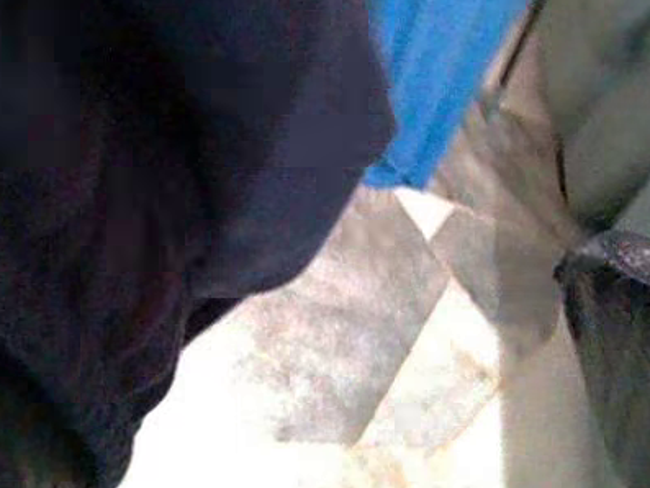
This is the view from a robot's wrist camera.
If I'm looking through this camera, how far away is the spot at (603, 305)?
Answer: Roughly 9 cm
If I'm looking through this camera, how far away is the spot at (51, 359)?
Answer: Roughly 7 cm
If I'm looking through this camera, how far away is the spot at (640, 384)?
Answer: Roughly 8 cm
If I'm looking through this camera, how far away is the spot at (226, 48)?
Answer: Roughly 8 cm
